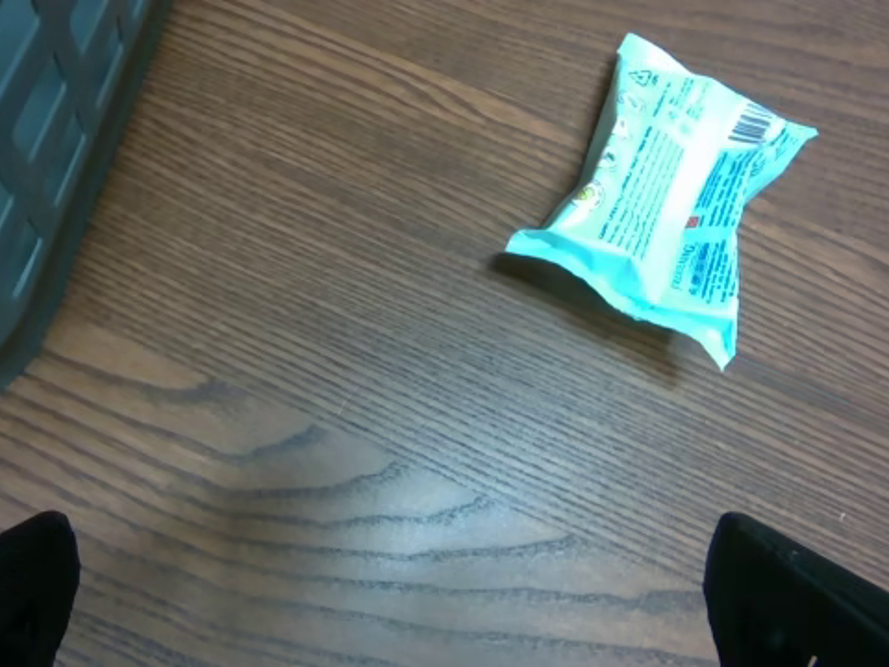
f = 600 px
The teal packet at (689, 149): left or right of the hand? -> right
Depth to the teal packet at (689, 149), please. -> 228 mm
up or down, tool frame, gripper line to the teal packet at (689, 149), how far -> up by 36 mm
